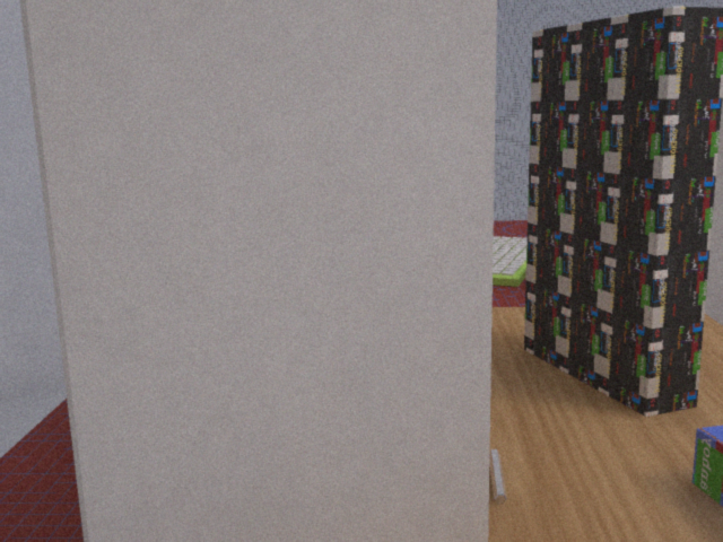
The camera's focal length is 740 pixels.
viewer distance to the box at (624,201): 599 millimetres
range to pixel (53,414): 634 millimetres
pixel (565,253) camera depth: 682 millimetres
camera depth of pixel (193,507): 342 millimetres
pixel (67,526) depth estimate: 463 millimetres
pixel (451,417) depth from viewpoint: 358 millimetres
